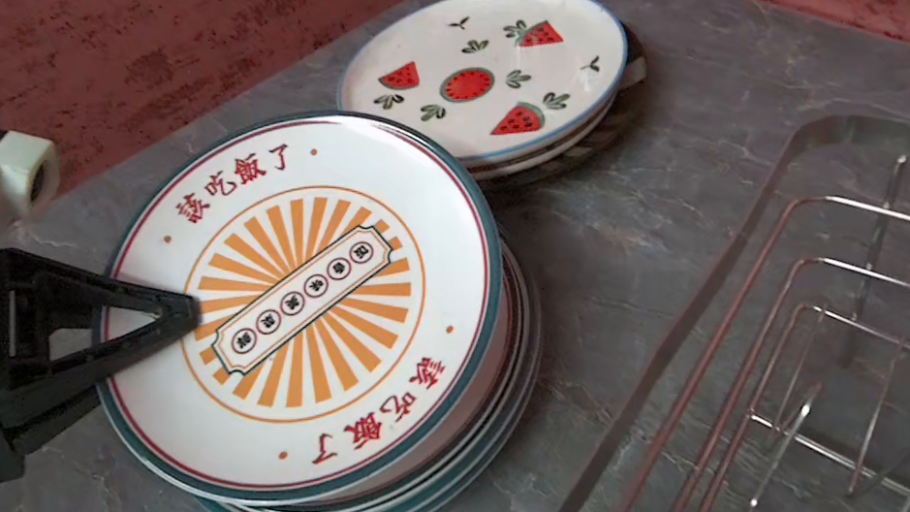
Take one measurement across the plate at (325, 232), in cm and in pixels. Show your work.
Physical size ≈ 17.9 cm
Edge pixels: (292, 502), (314, 114)
Size in the image = √((314 - 292)² + (502 - 114)²) = 389 px
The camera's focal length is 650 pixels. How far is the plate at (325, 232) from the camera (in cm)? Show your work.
Depth = focal length × physical size / size in the image = 650 × 17.9 / 389 = 29.9 cm
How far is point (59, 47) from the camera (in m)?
0.550
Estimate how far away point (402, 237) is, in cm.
31.3
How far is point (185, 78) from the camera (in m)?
0.624
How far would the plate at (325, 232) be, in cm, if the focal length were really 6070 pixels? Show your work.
Depth = focal length × physical size / size in the image = 6070 × 17.9 / 389 = 279.3 cm
